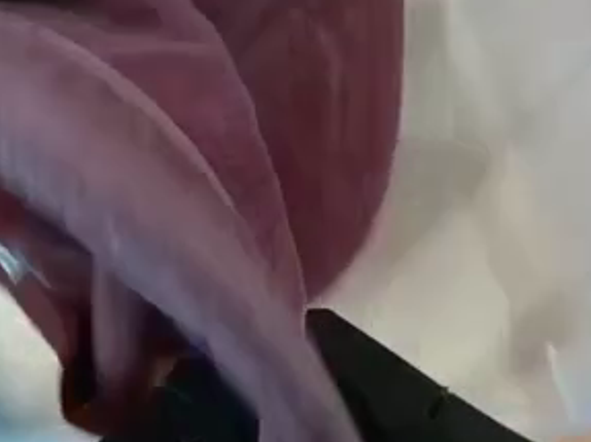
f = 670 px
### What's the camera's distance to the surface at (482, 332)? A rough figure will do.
292 mm

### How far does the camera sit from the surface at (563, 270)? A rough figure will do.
282 mm

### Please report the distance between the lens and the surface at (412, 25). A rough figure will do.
261 mm

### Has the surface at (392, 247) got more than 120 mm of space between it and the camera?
yes

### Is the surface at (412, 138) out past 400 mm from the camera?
no

